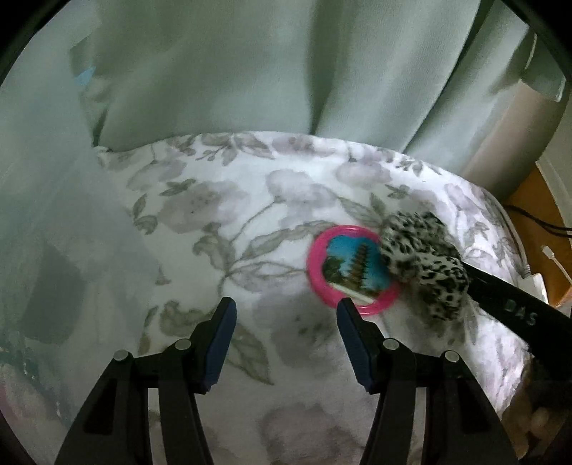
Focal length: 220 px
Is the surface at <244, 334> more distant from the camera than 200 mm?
Nope
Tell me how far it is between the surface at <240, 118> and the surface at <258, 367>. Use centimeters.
22.4
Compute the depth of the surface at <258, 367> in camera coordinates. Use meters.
0.114
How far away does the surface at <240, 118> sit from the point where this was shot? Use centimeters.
20.0
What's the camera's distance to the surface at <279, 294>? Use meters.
0.139
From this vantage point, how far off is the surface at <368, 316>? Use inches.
5.3
